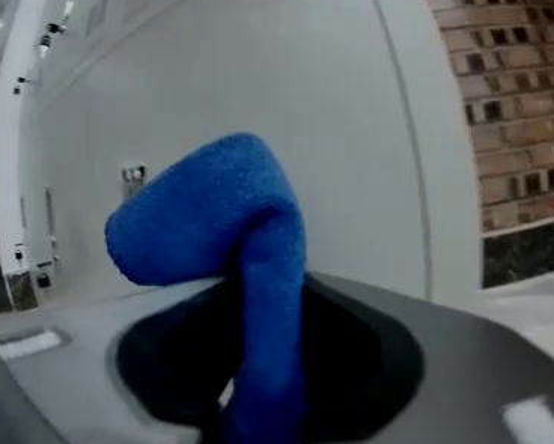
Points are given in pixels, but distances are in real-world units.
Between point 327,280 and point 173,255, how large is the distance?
0.065 meters

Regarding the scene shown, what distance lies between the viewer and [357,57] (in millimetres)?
105

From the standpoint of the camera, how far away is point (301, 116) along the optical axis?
0.410 ft

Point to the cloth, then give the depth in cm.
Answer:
(228, 229), 9.4 cm

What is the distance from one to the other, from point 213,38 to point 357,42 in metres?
0.111

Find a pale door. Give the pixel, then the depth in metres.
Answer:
[243, 48], 0.128 metres

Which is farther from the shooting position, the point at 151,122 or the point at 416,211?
the point at 151,122

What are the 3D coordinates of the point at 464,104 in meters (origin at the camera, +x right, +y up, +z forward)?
(0.108, 0.059, 0.095)

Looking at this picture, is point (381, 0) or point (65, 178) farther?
point (65, 178)

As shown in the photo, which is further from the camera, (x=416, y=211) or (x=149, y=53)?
(x=149, y=53)

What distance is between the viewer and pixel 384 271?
0.128 metres

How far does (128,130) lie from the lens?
0.609 ft

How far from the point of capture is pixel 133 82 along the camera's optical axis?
17.4 centimetres

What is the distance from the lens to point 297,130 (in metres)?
0.128

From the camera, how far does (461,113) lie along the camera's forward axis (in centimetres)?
9.3

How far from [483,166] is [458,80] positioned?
0.052 meters

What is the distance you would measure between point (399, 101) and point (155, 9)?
0.816ft

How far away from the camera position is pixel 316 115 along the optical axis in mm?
122

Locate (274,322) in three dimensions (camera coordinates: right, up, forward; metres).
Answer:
(-0.001, -0.042, 0.094)
